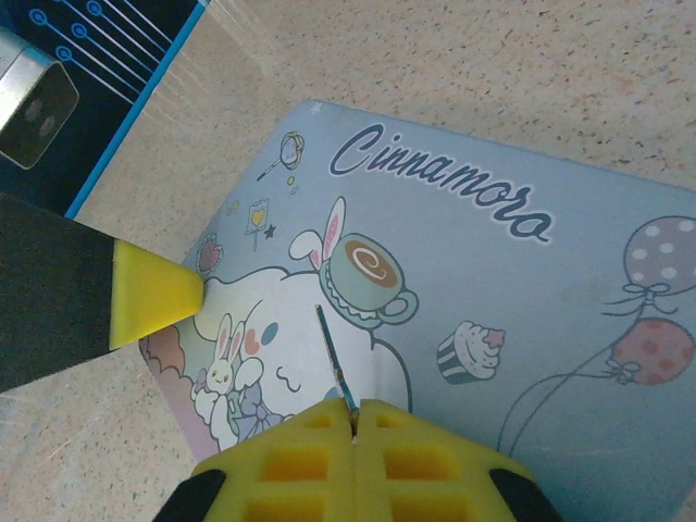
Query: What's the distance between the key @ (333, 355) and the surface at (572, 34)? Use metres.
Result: ~0.206 metres.
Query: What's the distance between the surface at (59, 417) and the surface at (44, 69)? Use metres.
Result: ~0.294 metres.
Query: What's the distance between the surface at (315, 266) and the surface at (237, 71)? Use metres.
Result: ~0.370 metres.
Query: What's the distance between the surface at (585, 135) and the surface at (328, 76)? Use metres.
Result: ~0.204 metres.
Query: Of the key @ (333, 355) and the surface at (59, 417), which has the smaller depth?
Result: The key @ (333, 355).
